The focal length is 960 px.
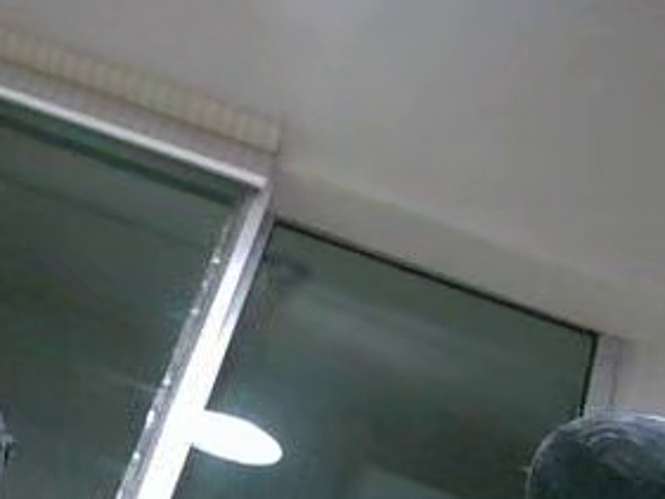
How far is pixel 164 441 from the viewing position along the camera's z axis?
1.207m

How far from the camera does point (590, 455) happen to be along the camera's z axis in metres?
0.093

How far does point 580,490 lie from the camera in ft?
0.314

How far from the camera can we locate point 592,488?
9.3cm
